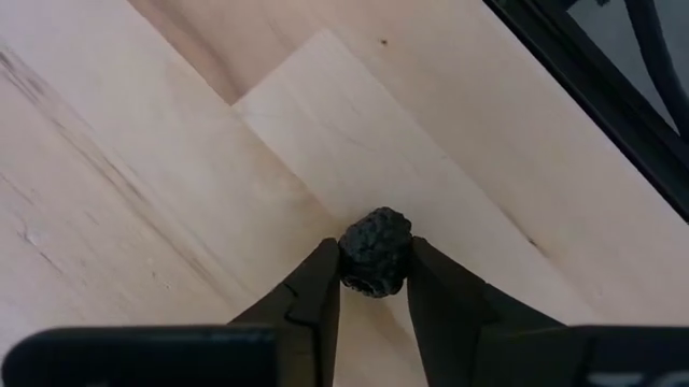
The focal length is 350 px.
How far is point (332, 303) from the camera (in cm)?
7.7
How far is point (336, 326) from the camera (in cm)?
8.7
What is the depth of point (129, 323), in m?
0.11
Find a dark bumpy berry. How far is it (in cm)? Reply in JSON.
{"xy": [377, 238], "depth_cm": 10.1}
